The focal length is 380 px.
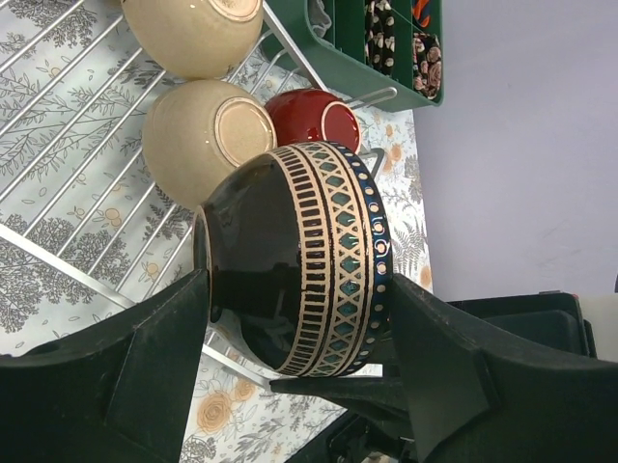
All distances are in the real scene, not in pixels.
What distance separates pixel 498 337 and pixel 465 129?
66.5 centimetres

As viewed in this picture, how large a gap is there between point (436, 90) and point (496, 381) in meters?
0.598

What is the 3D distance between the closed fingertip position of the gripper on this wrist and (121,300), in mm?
170

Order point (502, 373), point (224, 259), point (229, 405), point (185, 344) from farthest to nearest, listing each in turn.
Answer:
point (229, 405)
point (224, 259)
point (185, 344)
point (502, 373)

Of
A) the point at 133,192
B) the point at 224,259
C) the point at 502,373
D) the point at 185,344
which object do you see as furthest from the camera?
the point at 133,192

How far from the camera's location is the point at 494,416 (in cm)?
6.8

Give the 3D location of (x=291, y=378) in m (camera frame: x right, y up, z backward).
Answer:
(-0.004, -0.063, -0.166)

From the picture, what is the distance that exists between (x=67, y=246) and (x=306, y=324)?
0.248 m

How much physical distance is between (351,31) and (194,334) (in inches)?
18.54

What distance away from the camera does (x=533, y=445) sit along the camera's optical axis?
0.200 feet

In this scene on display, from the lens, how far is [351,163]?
148 mm

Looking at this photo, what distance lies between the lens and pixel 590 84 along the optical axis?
1.770ft

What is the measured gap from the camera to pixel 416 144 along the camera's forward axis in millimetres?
729

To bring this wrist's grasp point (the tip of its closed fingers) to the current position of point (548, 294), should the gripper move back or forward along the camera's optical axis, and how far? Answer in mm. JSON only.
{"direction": "forward", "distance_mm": 20}

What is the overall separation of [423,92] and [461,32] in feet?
0.557

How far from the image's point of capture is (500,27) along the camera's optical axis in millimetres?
600

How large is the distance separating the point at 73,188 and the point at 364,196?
26.4 centimetres

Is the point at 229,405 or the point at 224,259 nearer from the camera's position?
the point at 224,259

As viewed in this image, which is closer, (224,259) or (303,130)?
(224,259)

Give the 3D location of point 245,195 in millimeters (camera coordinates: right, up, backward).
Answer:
(-21, 15, -145)

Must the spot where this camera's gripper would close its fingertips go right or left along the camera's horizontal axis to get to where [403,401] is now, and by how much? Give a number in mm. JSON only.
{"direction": "right", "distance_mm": 44}

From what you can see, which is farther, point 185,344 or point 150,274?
point 150,274

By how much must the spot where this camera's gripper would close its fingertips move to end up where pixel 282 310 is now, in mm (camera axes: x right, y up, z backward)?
(-5, -8, 16)

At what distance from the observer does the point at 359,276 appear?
0.132 meters

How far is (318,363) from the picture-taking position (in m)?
0.148

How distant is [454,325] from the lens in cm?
9.1

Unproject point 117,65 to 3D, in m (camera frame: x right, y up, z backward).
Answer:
(-0.161, 0.149, -0.328)
